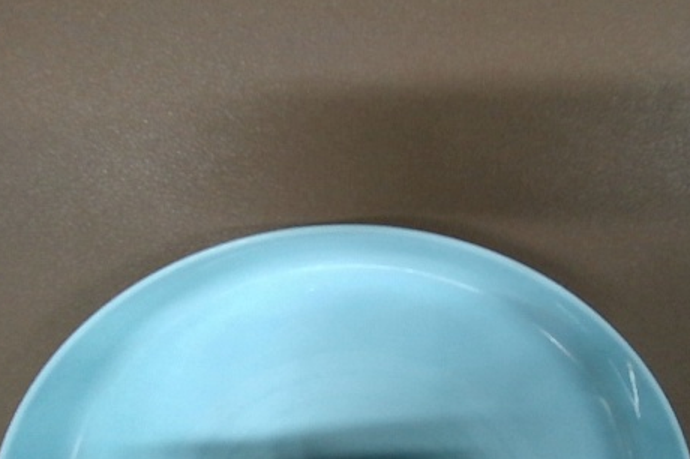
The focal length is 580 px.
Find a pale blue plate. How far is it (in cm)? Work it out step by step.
Position in the image: (317, 350)
Opposite edges: (3, 447), (686, 447)
Size in pixels = 686 - 3 = 683 px
Physical size ~ 17.0 cm
Depth = focal length * physical size / size in pixels = 580 * 17.0 / 683 = 14.4 cm
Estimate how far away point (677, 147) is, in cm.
14.9
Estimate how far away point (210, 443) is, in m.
0.16
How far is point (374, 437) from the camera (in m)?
0.16
